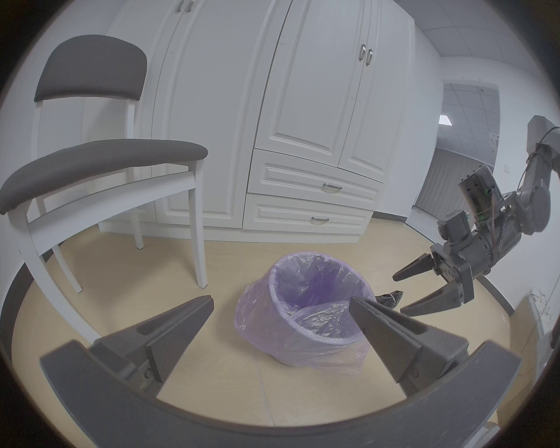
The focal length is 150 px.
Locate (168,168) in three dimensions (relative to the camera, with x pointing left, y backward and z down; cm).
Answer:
(43.7, -48.7, -21.9)

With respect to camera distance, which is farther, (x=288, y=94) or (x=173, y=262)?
(x=173, y=262)

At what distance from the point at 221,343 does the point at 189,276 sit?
0.273 meters

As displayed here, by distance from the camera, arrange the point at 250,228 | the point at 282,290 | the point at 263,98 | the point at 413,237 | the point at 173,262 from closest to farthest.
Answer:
the point at 282,290 < the point at 263,98 < the point at 173,262 < the point at 250,228 < the point at 413,237

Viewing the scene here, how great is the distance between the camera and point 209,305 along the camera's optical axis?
0.083 metres

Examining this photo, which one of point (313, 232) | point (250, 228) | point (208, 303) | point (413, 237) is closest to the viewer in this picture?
point (208, 303)

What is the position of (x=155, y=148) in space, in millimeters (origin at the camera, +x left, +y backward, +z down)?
(186, -171, -112)

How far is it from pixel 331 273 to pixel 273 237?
1.505ft

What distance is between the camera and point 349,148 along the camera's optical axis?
2.074ft

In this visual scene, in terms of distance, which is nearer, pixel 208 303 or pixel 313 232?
pixel 208 303

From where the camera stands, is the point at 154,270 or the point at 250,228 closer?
the point at 154,270

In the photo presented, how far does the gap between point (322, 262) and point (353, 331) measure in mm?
187

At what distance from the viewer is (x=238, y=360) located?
0.296 m

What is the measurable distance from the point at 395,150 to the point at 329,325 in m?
0.981

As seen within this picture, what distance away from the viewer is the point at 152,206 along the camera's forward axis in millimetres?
534

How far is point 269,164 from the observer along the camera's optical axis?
23.13 inches

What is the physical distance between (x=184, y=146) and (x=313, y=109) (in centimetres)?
53.0

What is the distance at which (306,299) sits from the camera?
1.186 ft

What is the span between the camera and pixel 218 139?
49.3 centimetres

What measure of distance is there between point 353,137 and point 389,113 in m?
0.299

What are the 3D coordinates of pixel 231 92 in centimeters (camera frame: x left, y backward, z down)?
(17.2, -41.6, -46.8)

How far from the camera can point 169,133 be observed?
1.397ft

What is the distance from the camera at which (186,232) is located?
0.647 metres
